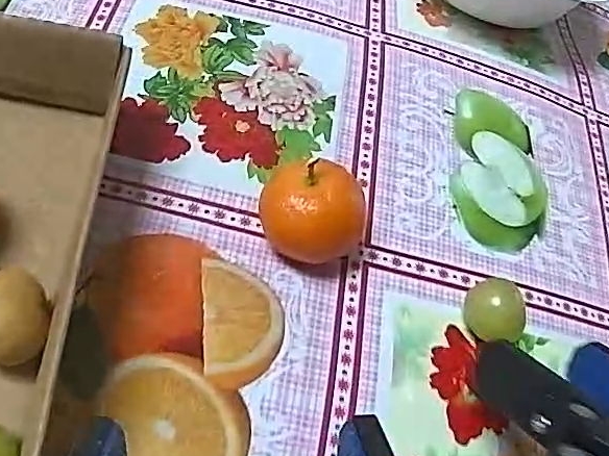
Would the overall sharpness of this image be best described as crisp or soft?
Soft

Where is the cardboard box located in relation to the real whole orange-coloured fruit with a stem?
The cardboard box is to the left of the orange-coloured fruit.

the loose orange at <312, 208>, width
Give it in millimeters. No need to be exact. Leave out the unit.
35

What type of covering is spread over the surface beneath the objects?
A patterned tablecloth

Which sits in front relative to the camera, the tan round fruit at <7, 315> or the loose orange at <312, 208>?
tan round fruit

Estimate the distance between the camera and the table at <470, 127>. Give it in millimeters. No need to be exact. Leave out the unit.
269

